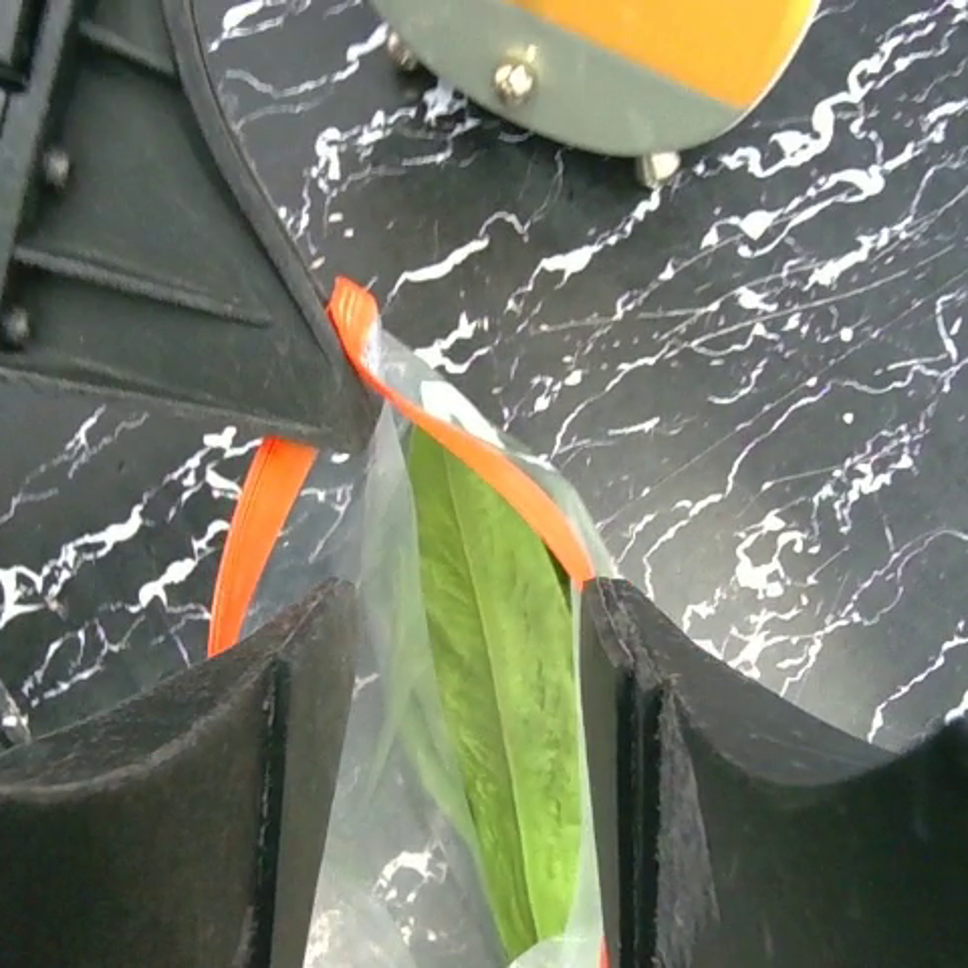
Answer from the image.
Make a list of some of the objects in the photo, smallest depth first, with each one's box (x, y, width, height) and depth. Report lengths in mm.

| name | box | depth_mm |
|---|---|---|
| green leaf | [407, 434, 176, 522] | 302 |
| orange and gray container | [371, 0, 444, 186] | 401 |

